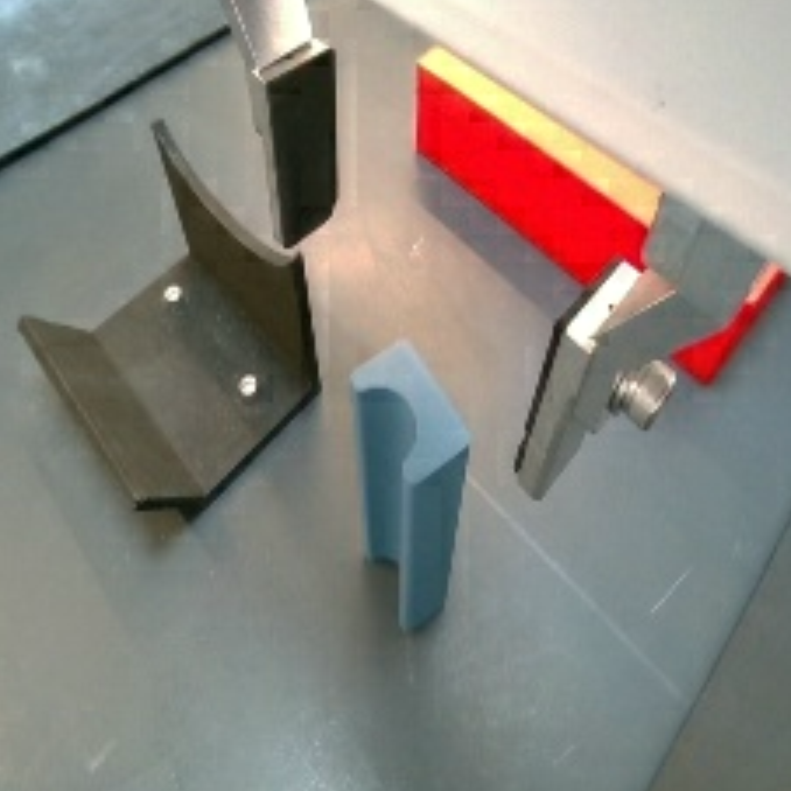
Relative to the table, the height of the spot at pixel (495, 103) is 5 centimetres.
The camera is 24 centimetres above the table.
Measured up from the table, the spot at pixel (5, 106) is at 2 centimetres.
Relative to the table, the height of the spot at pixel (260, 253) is 6 centimetres.
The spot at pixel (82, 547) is 0 centimetres above the table.
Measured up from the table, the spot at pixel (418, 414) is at 10 centimetres.
